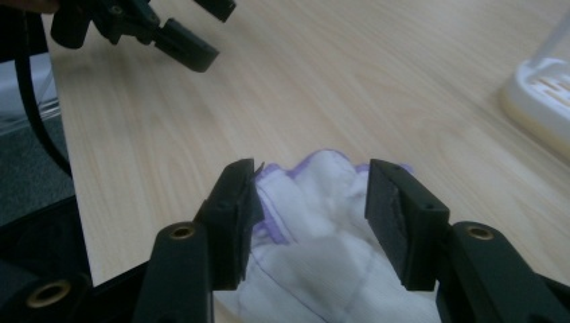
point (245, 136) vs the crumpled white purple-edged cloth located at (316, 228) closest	crumpled white purple-edged cloth located at (316, 228)
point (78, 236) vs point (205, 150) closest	point (205, 150)
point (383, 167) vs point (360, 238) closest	point (383, 167)
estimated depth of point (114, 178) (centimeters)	20.3
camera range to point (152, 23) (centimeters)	18.4
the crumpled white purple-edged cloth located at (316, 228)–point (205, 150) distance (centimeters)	10.3
